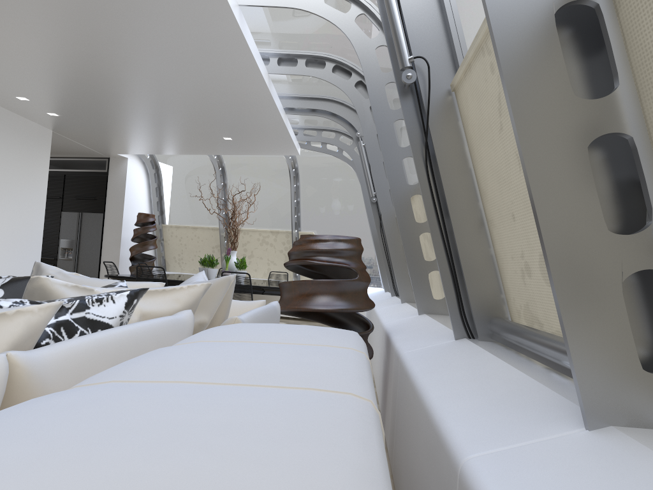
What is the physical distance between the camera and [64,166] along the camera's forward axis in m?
12.6

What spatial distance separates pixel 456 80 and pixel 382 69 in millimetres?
2831

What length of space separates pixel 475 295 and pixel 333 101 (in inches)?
206

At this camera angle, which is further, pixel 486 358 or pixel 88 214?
pixel 88 214

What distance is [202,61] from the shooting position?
537cm

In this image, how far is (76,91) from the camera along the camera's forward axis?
6.67 m

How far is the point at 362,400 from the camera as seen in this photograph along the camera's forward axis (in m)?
0.77

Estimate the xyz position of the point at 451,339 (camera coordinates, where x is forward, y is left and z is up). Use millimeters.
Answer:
(2761, -612, -462)

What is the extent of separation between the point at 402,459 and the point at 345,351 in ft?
4.36

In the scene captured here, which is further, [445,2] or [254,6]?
[254,6]

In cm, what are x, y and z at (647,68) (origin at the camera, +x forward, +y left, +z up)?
(111, -63, 35)

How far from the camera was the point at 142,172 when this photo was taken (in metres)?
11.4

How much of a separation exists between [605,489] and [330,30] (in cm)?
497

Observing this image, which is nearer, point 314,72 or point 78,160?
point 314,72

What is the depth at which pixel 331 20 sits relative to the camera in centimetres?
438

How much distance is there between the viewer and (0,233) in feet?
25.7

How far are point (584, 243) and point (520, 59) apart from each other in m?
0.42

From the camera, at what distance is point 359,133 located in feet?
24.0

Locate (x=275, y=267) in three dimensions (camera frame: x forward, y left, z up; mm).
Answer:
(11423, 1024, -444)

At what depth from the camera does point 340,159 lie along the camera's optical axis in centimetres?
1006

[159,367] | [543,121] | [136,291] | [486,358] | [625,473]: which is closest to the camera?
[159,367]

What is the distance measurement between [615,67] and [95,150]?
34.3ft

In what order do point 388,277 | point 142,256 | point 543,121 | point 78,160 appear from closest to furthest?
point 543,121
point 388,277
point 142,256
point 78,160
